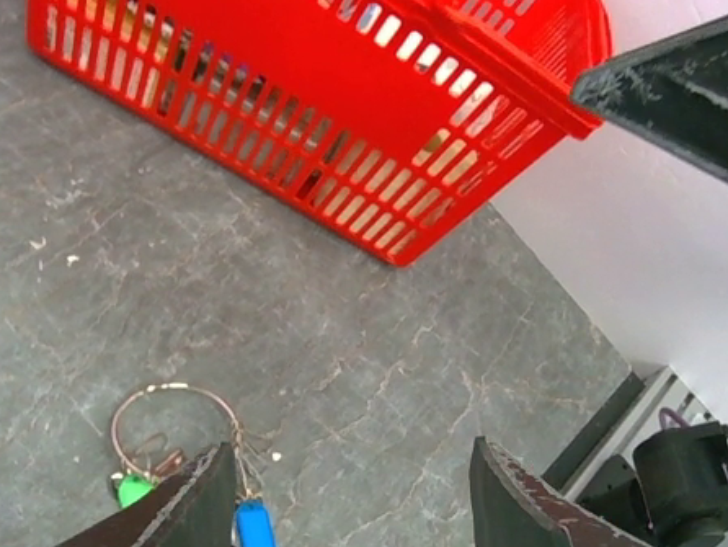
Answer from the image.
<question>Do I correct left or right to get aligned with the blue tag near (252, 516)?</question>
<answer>Left.</answer>
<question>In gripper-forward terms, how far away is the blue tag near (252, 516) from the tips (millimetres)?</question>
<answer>Approx. 143 millimetres.</answer>
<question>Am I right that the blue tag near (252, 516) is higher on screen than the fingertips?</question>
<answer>No.</answer>
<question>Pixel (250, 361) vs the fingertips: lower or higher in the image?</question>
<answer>Higher.</answer>
